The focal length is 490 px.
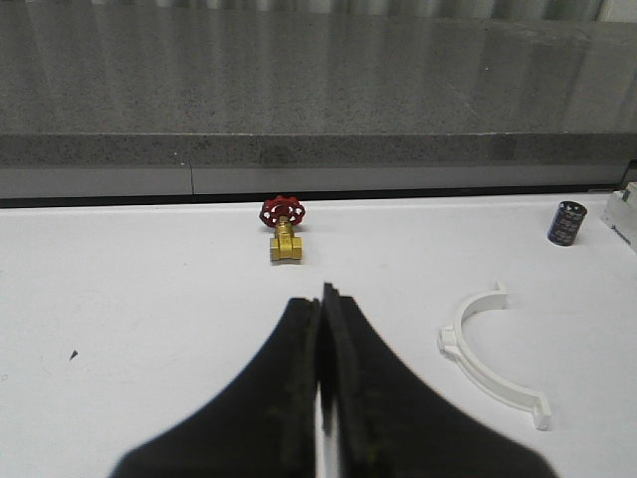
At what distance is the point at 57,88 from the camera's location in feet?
2.117

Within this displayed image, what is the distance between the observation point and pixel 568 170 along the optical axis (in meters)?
0.652

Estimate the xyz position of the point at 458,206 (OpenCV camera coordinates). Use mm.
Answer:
(178, -13, 627)

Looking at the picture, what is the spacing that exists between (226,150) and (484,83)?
1.332ft

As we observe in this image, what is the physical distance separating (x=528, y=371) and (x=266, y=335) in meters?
0.229

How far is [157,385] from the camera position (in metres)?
0.394

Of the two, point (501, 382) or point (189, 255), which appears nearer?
point (501, 382)

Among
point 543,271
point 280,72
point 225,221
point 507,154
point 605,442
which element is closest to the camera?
point 605,442

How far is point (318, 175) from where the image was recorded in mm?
613

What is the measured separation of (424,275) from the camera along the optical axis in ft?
1.700

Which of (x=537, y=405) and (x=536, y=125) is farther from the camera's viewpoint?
(x=536, y=125)

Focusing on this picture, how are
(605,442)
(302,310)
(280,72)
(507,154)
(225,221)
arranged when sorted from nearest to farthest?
(302,310) < (605,442) < (225,221) < (507,154) < (280,72)

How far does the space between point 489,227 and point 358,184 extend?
168 mm

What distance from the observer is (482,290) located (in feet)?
1.647

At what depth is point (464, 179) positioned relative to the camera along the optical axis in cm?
64.4

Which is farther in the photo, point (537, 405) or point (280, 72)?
point (280, 72)

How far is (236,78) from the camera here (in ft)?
2.331

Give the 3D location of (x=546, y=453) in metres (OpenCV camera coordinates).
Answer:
(0.166, 0.173, 0.360)

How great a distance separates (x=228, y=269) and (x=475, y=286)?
0.257 meters

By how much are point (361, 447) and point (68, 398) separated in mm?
390

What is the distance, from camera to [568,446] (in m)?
0.363

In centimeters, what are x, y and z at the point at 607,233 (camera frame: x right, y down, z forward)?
(34.2, 2.0, 58.5)

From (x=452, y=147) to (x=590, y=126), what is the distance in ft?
0.582
